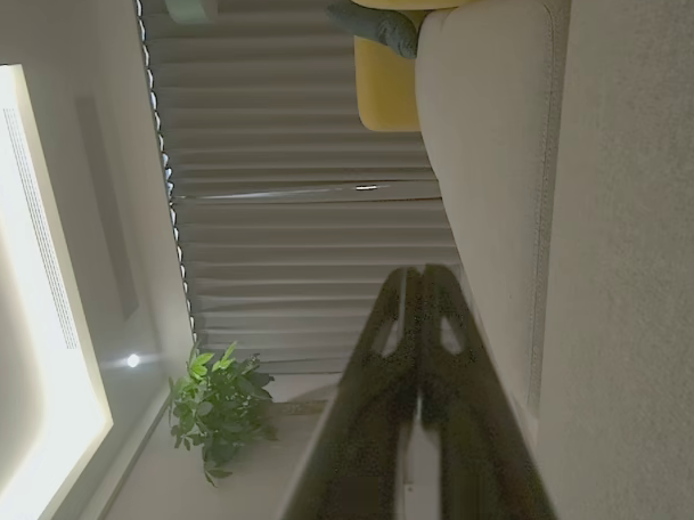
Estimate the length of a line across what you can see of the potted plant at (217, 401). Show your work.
Actual span: about 65.8 cm
Endpoints: (188, 364), (249, 442)
Span in the image = sqrt((249 - 188)^2 + (442 - 364)^2) = 99 px
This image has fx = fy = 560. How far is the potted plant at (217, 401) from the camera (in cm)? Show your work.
Distance = focal length * actual span / span in the image = 560 * 65.8 / 99 = 372.2 cm
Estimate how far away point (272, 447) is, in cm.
372.6
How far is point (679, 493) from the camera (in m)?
0.226
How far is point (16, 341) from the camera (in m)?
2.873
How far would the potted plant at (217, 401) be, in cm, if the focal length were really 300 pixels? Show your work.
Distance = focal length * actual span / span in the image = 300 * 65.8 / 99 = 199.4 cm
